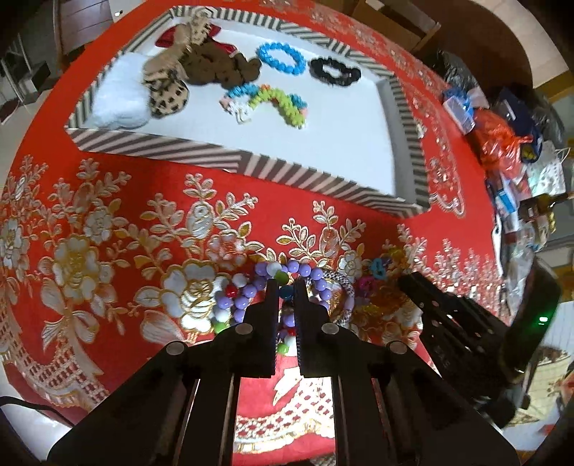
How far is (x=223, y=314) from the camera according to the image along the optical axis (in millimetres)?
140

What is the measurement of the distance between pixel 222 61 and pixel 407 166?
0.224 metres

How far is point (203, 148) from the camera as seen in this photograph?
0.125 meters

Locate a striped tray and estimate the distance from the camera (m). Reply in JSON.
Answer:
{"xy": [215, 161], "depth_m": 0.141}

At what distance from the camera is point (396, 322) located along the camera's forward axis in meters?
0.192

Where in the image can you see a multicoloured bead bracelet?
[280, 100]

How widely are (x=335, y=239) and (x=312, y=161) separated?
0.235ft

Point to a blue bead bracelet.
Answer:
(282, 57)

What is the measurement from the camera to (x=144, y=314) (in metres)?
0.123

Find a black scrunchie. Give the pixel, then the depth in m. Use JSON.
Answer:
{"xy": [335, 72], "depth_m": 0.231}

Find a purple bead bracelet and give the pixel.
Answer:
(316,276)

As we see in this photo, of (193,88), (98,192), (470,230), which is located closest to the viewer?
(98,192)

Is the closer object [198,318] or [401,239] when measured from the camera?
[198,318]

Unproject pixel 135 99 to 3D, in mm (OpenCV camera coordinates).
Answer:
(-108, -98, 110)

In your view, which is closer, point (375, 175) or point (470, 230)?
point (375, 175)

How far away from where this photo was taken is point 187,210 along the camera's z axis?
14.7 cm

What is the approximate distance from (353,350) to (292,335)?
0.080m

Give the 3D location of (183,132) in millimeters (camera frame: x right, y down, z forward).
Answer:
(-82, -83, 153)

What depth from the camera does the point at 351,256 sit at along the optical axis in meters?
0.186

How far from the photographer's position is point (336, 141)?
0.203 m

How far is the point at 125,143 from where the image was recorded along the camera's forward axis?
0.116m

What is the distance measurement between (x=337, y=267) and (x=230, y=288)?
0.289ft
